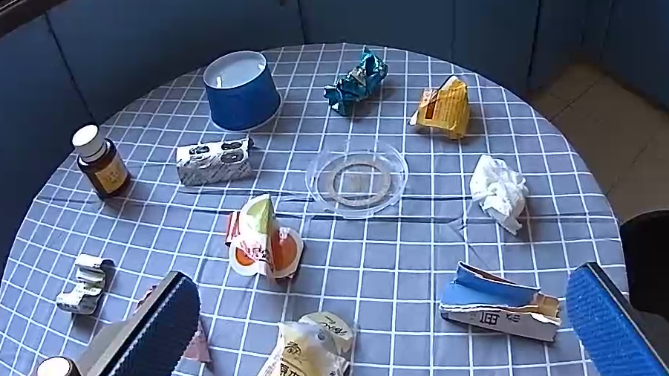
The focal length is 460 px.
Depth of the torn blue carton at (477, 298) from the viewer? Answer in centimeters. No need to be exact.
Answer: approximately 31 centimeters
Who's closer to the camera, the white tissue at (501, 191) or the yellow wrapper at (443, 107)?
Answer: the white tissue
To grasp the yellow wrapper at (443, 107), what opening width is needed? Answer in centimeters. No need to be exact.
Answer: approximately 5 centimeters
